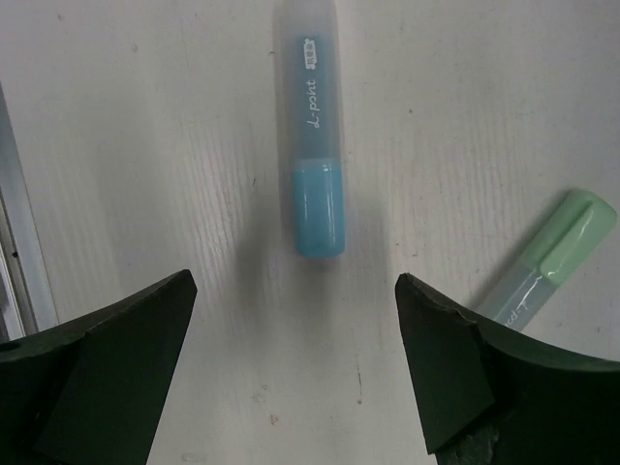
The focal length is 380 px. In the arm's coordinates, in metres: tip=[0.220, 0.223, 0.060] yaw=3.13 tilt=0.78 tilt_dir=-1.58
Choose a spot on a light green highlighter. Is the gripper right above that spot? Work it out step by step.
Light green highlighter: pixel (584, 218)
Where the gripper would land: (297, 261)
Gap right in the picture ≈ 0.132 m
Gap up in the picture ≈ 0.024 m
Picture right, in the arm's axes = (cos(yaw), sin(yaw)) = (cos(3.13), sin(3.13)) = (-1.000, 0.012)
Picture up, in the arm's axes = (-sin(yaw), cos(yaw)) = (-0.012, -1.000)
Move = gap right · picture right + gap up · picture up = 0.132 · (-1.000, 0.012) + 0.024 · (-0.012, -1.000) = (-0.132, -0.022) m
Goal = tip + move = (0.220, 0.223) + (-0.132, -0.022) = (0.088, 0.201) m
Length of the move = √((-0.132)² + (-0.022)²) = 0.134 m
Lined up (within 0.02 m)? 0.134 ≥ 0.02, so no
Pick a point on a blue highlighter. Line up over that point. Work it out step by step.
Blue highlighter: pixel (308, 21)
Where the gripper would land: (297, 261)
Gap right in the picture ≈ 0.004 m
Gap up in the picture ≈ 0.113 m
Picture right, in the arm's axes = (cos(yaw), sin(yaw)) = (cos(3.13), sin(3.13)) = (-1.000, 0.012)
Picture up, in the arm's axes = (-sin(yaw), cos(yaw)) = (-0.012, -1.000)
Move = gap right · picture right + gap up · picture up = 0.004 · (-1.000, 0.012) + 0.113 · (-0.012, -1.000) = (-0.005, -0.113) m
Goal = tip + move = (0.220, 0.223) + (-0.005, -0.113) = (0.215, 0.110) m
Length of the move = √((-0.005)² + (-0.113)²) = 0.113 m
Lined up before moving (within 0.02 m)? 0.113 ≥ 0.02, so no
